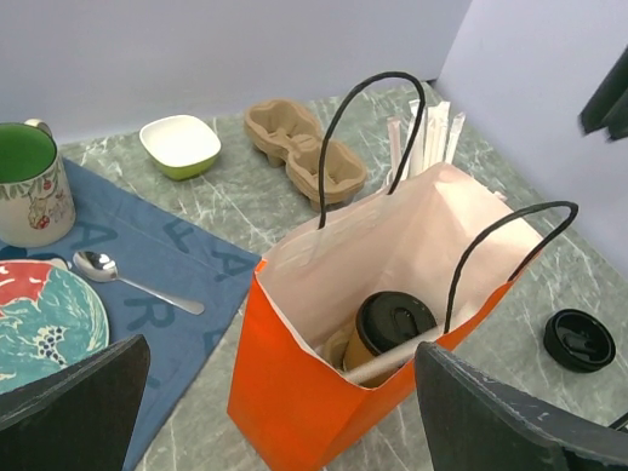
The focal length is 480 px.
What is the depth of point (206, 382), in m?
0.538
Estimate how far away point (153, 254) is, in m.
0.617
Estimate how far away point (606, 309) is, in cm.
71.6
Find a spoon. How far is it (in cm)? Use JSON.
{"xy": [97, 265], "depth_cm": 57.4}
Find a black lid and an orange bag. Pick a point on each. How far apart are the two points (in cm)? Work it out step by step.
Black lid: at (390, 317), depth ≈ 47.3 cm
Orange bag: at (410, 241), depth ≈ 47.7 cm
Offset in the image plane ≈ 7.9 cm
Depth offset = 47.7 − 47.3 = 0.4 cm
Total distance = √(offset in the image plane² + depth offset²) = √(7.9² + 0.4²) = 7.9 cm
